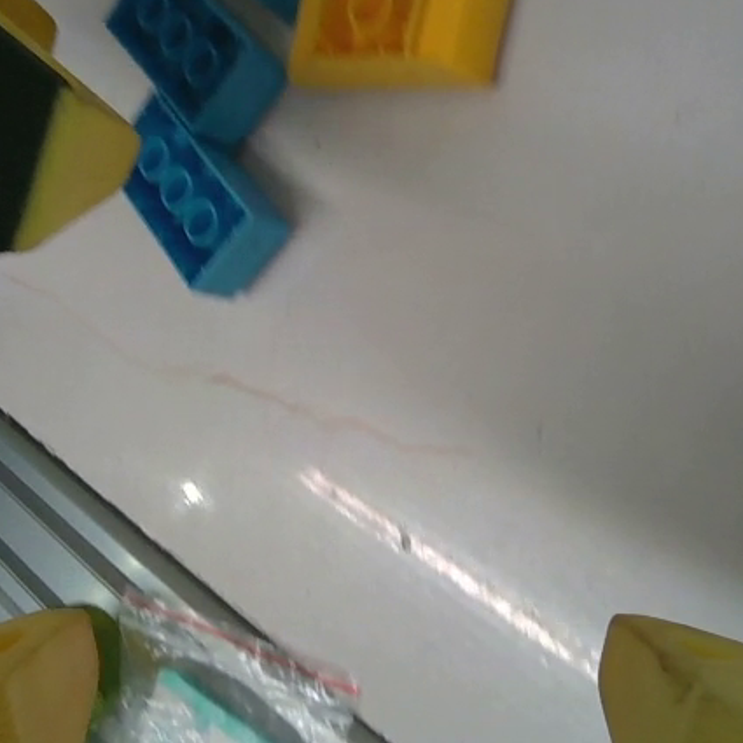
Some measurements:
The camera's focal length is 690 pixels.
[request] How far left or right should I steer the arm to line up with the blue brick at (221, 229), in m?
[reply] 0.039 meters to the left
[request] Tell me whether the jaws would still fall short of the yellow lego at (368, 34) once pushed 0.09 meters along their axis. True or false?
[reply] true
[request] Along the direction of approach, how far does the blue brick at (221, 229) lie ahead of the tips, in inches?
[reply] 5.5 inches
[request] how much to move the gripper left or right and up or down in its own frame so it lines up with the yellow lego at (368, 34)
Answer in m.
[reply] 0.005 meters to the right / 0.078 meters up
